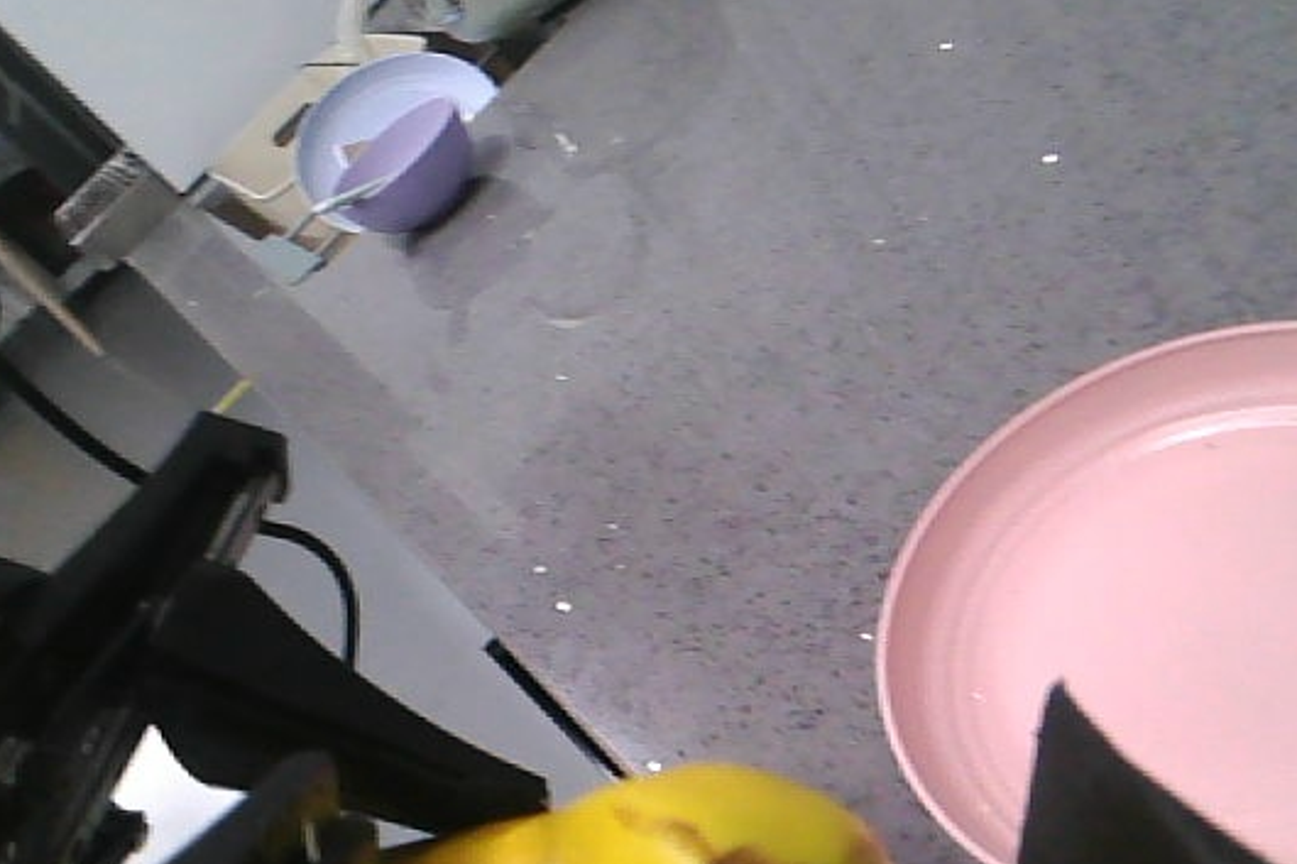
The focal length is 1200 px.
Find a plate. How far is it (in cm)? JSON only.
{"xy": [370, 99], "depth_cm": 125.2}
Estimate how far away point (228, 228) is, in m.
1.392
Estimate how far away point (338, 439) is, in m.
0.817
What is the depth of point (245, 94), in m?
1.622
